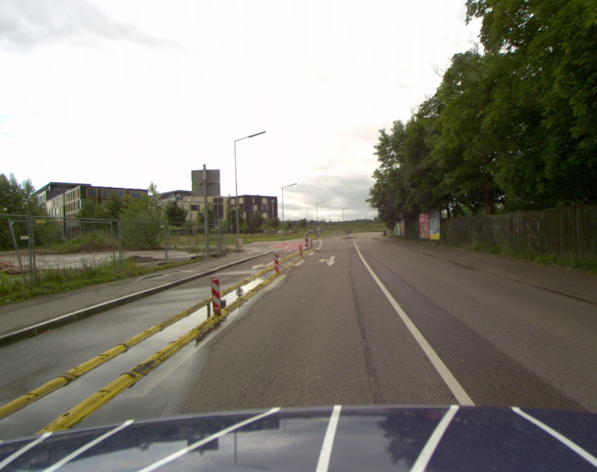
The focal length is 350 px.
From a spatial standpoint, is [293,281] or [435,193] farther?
[435,193]

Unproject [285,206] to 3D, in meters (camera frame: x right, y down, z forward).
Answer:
(-1.69, -4.59, 55.12)

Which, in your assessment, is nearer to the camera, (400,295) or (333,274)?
(400,295)

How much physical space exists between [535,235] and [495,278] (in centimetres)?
434

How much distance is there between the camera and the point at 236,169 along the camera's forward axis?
2627cm

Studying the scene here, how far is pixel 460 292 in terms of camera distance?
27.5ft

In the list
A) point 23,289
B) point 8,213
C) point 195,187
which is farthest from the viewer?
point 8,213

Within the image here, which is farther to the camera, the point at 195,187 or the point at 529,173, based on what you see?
the point at 195,187

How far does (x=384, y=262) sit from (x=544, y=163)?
9.08 m

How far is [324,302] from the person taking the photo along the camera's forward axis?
25.9ft

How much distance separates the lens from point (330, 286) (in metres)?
10.1

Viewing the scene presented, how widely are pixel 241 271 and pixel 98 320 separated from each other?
7766mm

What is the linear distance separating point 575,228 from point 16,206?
165ft

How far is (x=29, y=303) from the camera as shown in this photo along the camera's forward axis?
29.8ft

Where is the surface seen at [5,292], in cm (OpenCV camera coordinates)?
(-674, 132, 902)

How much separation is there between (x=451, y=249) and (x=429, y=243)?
7.39 m

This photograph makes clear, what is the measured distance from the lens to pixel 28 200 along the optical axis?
144ft

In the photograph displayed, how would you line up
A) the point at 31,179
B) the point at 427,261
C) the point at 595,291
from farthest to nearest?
the point at 31,179
the point at 427,261
the point at 595,291

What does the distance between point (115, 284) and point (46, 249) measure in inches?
1177

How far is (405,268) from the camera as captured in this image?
13464 millimetres

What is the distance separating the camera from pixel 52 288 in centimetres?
1015

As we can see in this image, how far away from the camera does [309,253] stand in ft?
76.4

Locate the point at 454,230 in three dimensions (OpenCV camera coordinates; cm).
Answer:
(1080, -38, 2258)
